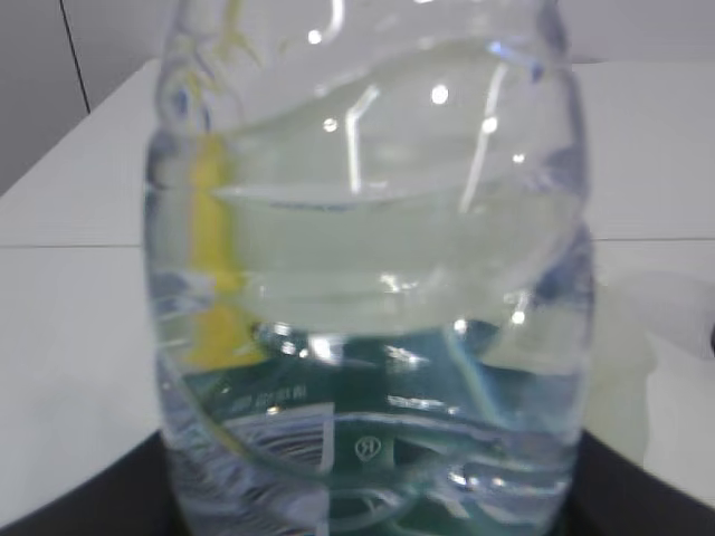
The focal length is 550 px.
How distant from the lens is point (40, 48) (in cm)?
88.5

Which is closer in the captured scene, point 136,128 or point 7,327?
point 7,327

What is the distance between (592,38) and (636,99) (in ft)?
0.739

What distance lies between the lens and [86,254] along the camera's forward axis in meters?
0.441

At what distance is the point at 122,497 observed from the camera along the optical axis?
69mm

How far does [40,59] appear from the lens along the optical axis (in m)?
0.892

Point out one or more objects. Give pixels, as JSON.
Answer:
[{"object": "clear plastic green-labelled water bottle", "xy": [370, 279]}]

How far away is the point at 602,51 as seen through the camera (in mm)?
959

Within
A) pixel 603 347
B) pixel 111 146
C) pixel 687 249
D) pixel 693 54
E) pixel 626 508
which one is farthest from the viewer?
pixel 693 54

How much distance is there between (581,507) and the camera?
0.066m

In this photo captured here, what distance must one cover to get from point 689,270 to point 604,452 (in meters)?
0.411

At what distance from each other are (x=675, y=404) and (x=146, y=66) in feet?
2.914

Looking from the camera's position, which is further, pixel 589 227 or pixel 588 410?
pixel 589 227

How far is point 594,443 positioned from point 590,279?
0.356 meters

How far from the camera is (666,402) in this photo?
31.3 centimetres

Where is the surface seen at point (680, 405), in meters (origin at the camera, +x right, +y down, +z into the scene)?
(0.181, 0.088, 0.312)

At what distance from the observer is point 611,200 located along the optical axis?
1.711 feet

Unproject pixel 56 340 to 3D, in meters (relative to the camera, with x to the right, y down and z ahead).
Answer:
(-0.194, 0.058, 0.357)
